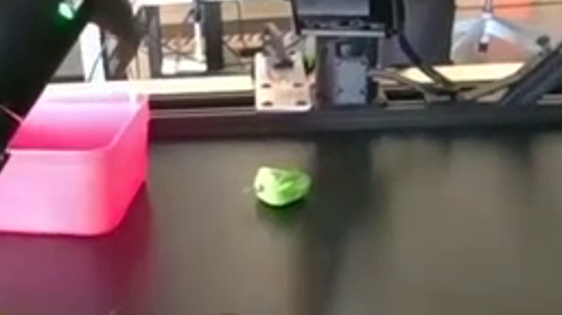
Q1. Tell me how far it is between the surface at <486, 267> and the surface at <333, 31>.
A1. 26.4 cm

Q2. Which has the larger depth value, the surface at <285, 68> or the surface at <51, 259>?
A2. the surface at <285, 68>

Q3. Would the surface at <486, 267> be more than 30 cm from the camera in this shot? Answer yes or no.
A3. yes

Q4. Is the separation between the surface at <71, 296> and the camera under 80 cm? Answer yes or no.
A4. yes

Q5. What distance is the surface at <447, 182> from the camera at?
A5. 54.9 cm

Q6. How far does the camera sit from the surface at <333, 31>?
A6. 62.6 cm

